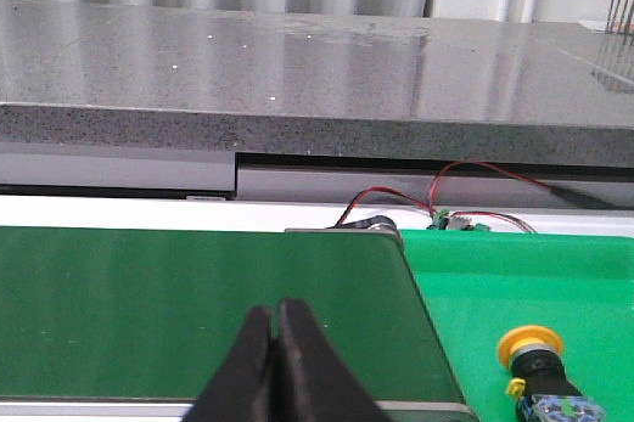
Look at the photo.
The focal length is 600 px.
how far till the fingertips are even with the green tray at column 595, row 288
About 0.313m, forward only.
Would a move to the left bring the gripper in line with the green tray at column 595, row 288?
No.
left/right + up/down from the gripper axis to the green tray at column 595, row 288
Go 0.245m right and 0.167m down.
